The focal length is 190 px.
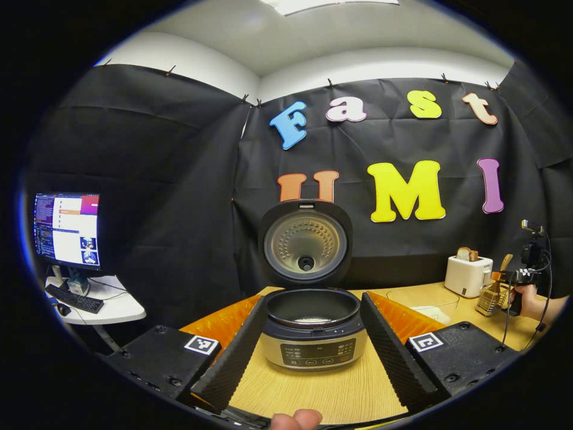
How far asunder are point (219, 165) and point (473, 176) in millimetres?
1284

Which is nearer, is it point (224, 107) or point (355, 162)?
point (355, 162)

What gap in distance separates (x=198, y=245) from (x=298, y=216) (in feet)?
2.32

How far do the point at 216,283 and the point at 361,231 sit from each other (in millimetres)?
805

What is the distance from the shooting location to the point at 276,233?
424 millimetres

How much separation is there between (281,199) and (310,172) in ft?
0.66

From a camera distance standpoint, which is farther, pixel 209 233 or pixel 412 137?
pixel 209 233

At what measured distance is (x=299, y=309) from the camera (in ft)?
1.35

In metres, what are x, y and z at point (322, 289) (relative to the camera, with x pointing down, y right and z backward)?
(0.202, 0.080, -0.412)

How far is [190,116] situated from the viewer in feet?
2.65

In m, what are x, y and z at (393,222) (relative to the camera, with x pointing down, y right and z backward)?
(0.034, 0.430, -0.678)

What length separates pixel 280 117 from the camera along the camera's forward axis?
1.05 meters

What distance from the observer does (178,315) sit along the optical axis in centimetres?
72.6

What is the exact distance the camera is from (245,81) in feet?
5.16

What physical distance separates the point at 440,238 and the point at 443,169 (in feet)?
1.10

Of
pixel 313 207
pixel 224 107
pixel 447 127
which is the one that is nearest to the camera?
pixel 313 207

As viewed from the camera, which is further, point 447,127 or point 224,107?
point 224,107

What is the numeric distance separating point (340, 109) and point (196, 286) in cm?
130.2

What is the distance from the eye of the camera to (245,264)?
975 millimetres

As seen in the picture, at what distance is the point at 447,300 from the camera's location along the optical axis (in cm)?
40.7

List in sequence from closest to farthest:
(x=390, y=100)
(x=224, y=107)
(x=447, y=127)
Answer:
1. (x=447, y=127)
2. (x=390, y=100)
3. (x=224, y=107)

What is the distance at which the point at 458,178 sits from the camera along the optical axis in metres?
0.53

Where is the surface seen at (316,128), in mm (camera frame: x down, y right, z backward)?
(-530, 146, -913)
